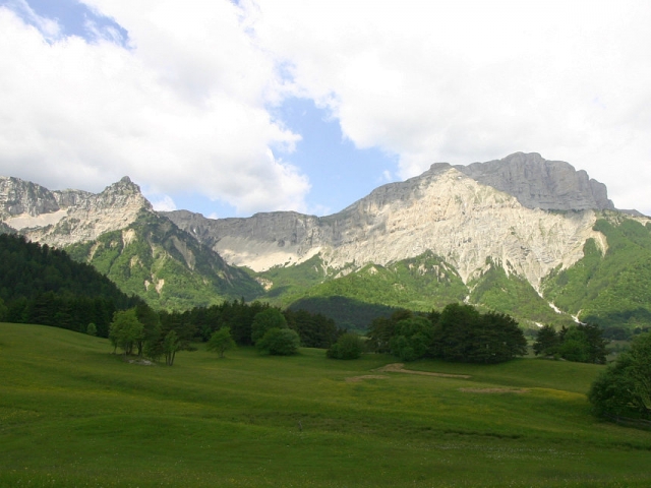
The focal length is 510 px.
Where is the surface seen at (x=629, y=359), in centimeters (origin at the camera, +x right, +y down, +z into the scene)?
(3476, 1319, 5411)

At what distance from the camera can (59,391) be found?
5371cm

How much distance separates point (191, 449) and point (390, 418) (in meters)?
17.6

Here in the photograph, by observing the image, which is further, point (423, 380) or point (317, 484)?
point (423, 380)

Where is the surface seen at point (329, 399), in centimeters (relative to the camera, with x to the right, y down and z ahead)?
(79, 1696, 5642)

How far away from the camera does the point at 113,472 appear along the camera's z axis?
85.4 ft

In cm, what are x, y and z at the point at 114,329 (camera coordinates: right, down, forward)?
(-3178, 1331, 8458)

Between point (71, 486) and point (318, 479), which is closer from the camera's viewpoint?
point (71, 486)

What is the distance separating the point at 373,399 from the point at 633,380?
2869 cm

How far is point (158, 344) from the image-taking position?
82568 mm

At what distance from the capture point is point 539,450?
34706 mm

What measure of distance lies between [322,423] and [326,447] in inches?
338

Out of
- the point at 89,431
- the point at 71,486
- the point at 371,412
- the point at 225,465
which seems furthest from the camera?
the point at 371,412

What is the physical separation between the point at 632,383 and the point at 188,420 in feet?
146

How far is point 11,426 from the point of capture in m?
38.7

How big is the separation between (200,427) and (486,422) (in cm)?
2386

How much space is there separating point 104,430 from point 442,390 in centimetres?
4193

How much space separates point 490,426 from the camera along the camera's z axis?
4200 cm

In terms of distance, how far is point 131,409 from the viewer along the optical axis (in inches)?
1822

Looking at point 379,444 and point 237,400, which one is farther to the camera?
point 237,400

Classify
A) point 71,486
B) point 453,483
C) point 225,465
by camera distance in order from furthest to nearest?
point 225,465 → point 453,483 → point 71,486

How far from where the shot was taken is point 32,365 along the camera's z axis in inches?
2580

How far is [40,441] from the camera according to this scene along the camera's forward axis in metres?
34.3
